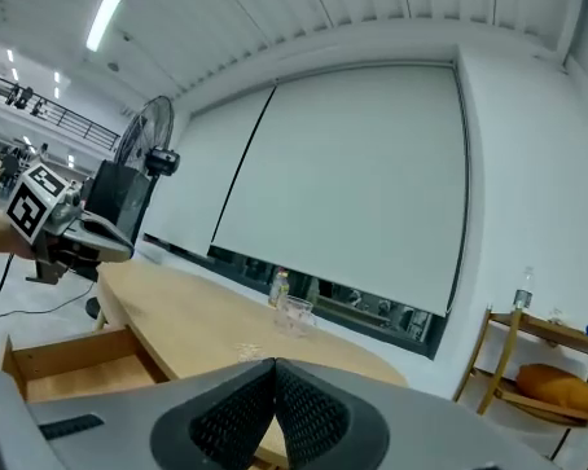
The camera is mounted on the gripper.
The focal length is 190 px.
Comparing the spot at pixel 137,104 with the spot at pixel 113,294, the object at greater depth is the spot at pixel 137,104.
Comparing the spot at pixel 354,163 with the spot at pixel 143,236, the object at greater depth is the spot at pixel 143,236.
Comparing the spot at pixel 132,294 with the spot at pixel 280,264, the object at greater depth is the spot at pixel 280,264.
